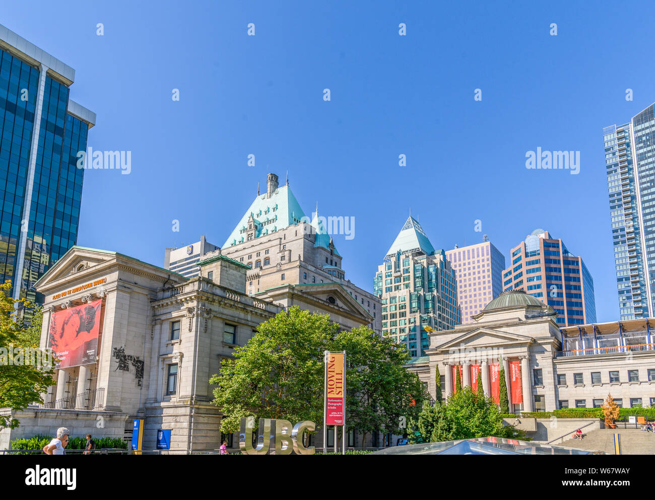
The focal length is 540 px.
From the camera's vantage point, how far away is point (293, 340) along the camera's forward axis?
46.6 meters

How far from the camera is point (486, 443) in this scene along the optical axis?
15.2 meters

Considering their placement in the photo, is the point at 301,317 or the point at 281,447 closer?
the point at 281,447

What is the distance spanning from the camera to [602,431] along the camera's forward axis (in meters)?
59.9

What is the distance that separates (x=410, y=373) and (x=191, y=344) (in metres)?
22.8

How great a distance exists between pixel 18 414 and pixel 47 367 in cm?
745

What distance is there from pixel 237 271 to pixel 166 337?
14400mm

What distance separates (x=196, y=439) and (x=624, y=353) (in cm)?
6244

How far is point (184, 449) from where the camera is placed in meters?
45.3

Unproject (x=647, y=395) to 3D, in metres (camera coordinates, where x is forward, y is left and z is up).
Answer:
(74.75, -44.20, -20.03)

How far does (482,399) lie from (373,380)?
2096 centimetres

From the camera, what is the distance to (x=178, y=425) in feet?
151

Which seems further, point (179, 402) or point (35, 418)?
point (179, 402)

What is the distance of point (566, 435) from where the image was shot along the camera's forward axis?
60.0m

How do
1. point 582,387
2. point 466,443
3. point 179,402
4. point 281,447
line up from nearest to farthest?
point 466,443 < point 281,447 < point 179,402 < point 582,387

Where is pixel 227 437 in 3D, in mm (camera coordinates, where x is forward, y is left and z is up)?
(49344, 9114, -17080)

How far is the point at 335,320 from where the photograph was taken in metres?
66.2

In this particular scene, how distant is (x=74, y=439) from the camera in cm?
4038

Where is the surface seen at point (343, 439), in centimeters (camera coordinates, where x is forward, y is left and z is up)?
(3050, -92, -1070)

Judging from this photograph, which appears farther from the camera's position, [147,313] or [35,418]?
[147,313]

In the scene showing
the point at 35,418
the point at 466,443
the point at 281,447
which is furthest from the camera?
the point at 35,418

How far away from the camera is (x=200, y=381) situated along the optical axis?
47938 millimetres

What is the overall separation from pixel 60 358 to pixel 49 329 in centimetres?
496
